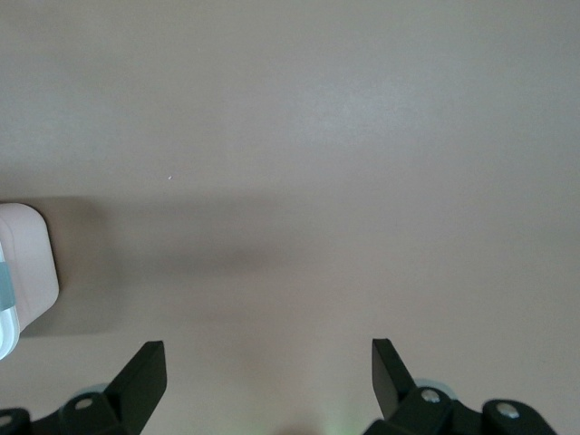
Question: Can you measure the surface at (127, 101) to the surface at (258, 101), in centimetres?
Answer: 21.2 cm

Question: How far does the surface at (127, 101) lie from the point of view of this shot, in centimetres?
Answer: 55.9 cm

Question: What's the camera's distance to the surface at (241, 157), in centimetres?
Answer: 57.4 cm

Question: Depth estimate for the surface at (258, 101), please. Answer in centimetres.
Answer: 55.6 cm

Question: So how far is the surface at (412, 52) from the surface at (241, 157), in centimetres?
Answer: 31.3 cm

